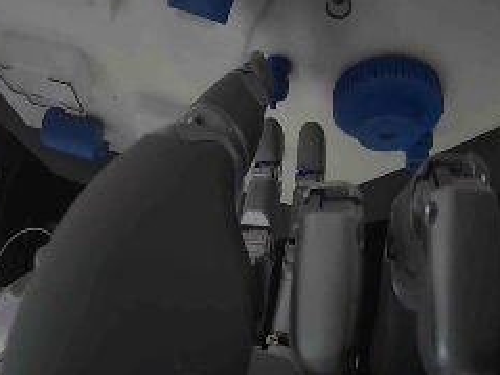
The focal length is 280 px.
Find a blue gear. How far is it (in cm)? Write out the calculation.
Location: (379, 101)
Endpoints: (368, 147), (410, 58)
Size in pixels = sqrt((410 - 368)^2 + (147 - 58)^2) = 98 px
True size: about 4.5 cm
Depth = focal length * true size / size in pixels = 280 * 4.5 / 98 = 12.9 cm
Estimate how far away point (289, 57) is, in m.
0.138
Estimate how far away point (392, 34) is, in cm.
10.2
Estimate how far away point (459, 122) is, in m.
0.127
